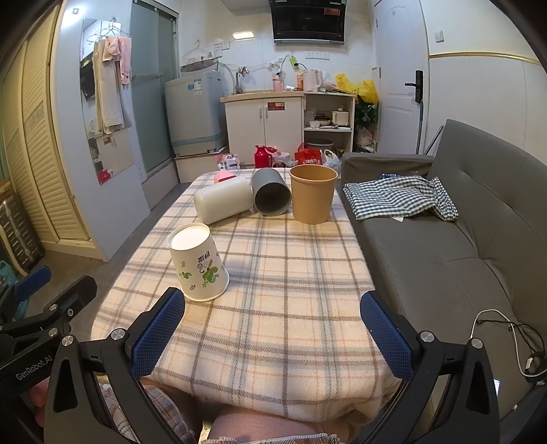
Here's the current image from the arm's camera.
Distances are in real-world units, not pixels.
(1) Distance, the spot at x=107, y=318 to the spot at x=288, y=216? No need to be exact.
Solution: Best guess: 36 centimetres.
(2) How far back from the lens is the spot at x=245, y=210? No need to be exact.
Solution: 43 centimetres.
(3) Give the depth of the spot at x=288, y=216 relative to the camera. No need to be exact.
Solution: I'd say 40 centimetres.
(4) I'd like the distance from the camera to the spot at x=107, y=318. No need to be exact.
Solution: That's 21 centimetres.
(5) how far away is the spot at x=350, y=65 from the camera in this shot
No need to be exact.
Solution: Estimated at 161 centimetres.
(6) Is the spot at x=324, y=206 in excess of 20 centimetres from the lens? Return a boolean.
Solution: True
